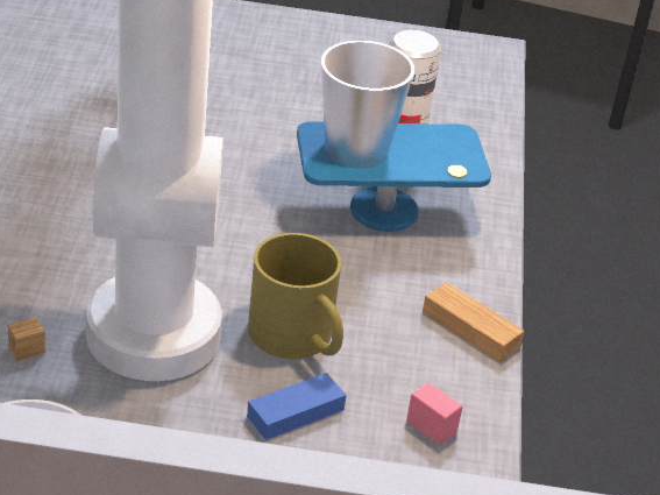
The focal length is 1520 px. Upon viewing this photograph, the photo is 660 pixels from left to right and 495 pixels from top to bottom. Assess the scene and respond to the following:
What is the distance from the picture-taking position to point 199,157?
1.21 meters

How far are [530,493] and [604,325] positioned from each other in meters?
2.15

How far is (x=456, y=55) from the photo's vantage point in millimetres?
1788

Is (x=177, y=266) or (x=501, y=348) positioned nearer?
(x=177, y=266)

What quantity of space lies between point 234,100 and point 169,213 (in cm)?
47.7

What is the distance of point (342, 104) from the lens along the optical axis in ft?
4.61

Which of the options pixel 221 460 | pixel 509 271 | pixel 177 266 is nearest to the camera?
pixel 221 460

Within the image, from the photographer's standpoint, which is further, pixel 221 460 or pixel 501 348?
pixel 501 348

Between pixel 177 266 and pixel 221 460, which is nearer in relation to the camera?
pixel 221 460

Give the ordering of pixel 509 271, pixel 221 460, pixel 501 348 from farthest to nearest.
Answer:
pixel 509 271
pixel 501 348
pixel 221 460

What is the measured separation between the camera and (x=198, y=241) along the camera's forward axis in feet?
4.04

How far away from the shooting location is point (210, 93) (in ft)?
5.48

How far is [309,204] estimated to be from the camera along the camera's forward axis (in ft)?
5.01

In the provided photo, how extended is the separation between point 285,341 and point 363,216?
222 millimetres

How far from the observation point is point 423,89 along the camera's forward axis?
60.84 inches

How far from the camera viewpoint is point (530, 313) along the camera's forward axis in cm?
272.7

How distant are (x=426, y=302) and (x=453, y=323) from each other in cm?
3.3

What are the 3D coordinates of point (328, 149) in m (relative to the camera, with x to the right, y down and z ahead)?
(-0.001, -0.094, 1.460)

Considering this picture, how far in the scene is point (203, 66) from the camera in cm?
114.9

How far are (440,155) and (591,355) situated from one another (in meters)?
1.25

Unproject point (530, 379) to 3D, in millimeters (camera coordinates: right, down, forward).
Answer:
(341, 224, 2590)

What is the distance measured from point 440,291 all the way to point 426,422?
16.8 cm

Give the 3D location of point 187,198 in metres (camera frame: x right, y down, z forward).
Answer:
(-0.113, -0.039, 1.202)
